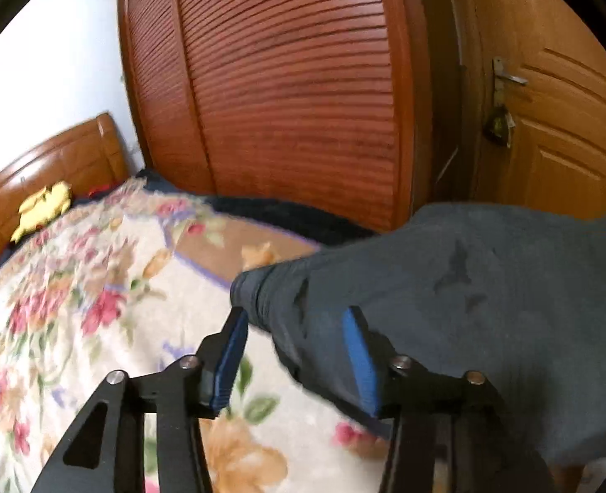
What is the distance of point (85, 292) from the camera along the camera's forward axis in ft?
1.492

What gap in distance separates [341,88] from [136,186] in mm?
1101

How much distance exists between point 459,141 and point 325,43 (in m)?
0.504

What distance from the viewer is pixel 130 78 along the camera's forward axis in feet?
2.861

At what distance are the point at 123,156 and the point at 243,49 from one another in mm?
1285

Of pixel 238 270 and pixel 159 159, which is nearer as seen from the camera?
pixel 238 270

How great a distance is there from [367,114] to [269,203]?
306mm

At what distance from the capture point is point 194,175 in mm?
905

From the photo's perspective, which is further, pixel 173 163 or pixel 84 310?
pixel 173 163

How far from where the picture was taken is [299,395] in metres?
0.265

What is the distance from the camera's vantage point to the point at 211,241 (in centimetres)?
48.2

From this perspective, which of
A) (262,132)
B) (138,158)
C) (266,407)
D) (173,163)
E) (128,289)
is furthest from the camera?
(138,158)

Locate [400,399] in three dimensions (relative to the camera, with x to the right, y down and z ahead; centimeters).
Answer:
(2.9, 4.4, 6.1)

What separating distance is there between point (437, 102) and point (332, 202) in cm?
31.2

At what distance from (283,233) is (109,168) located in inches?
55.40

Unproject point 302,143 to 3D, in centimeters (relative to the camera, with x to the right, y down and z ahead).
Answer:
(-0.1, -21.7, 51.3)

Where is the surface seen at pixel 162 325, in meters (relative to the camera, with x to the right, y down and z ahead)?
(-0.237, 0.133, 0.372)

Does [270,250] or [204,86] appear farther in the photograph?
[204,86]

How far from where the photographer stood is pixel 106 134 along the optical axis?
111.9 centimetres

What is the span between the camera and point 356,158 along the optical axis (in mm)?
451

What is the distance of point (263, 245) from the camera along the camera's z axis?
0.453 meters

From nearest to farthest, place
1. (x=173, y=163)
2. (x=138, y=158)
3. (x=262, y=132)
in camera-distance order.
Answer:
(x=262, y=132) < (x=173, y=163) < (x=138, y=158)

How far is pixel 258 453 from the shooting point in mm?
211
